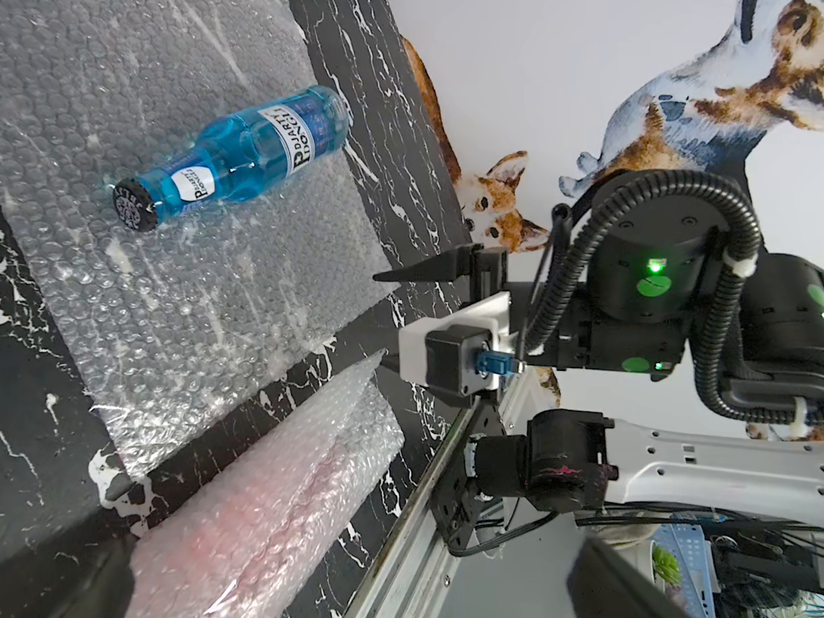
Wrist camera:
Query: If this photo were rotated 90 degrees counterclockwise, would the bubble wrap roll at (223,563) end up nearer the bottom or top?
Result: bottom
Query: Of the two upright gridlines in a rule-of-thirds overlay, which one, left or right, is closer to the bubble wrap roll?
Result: left
